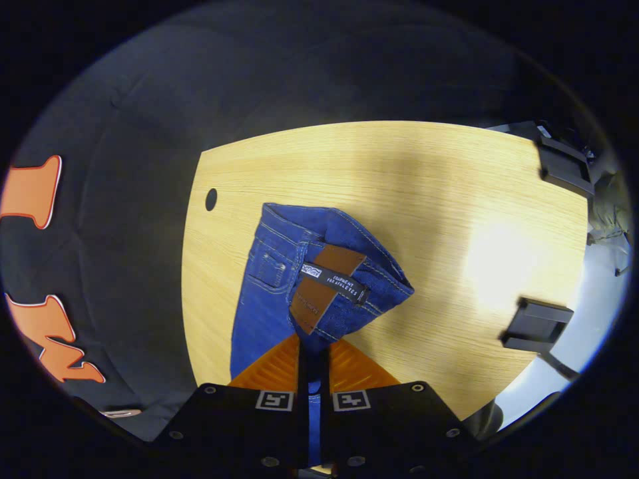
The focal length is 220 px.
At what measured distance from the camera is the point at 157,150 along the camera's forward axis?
36.2 cm

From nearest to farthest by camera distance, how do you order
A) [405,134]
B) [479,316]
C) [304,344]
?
1. [304,344]
2. [479,316]
3. [405,134]

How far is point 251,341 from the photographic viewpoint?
302 millimetres

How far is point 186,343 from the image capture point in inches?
20.55

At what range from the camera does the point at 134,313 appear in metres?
0.362

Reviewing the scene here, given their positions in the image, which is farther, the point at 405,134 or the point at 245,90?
the point at 245,90

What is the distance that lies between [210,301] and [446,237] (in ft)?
1.488

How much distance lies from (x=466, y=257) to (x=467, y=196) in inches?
2.55

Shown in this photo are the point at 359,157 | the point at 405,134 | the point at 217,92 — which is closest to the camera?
the point at 405,134

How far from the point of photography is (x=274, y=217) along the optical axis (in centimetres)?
28.9

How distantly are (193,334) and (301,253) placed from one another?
19.70 inches

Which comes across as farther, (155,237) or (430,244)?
(155,237)

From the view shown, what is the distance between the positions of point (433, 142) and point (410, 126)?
3.7 centimetres

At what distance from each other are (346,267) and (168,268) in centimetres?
54.6

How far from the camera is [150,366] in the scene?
38.5cm

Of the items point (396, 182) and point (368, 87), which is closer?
point (396, 182)

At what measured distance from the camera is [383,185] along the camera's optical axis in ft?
0.710

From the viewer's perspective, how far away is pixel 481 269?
0.504 ft

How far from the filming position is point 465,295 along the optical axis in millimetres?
159

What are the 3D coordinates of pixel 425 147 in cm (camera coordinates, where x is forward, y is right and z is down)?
(19.0, 11.4, -11.2)

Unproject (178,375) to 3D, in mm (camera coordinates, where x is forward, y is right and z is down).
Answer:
(481, -491, 545)

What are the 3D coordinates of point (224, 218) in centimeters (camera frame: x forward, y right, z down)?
(38.2, -18.2, -4.7)

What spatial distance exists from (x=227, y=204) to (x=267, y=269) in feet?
0.614
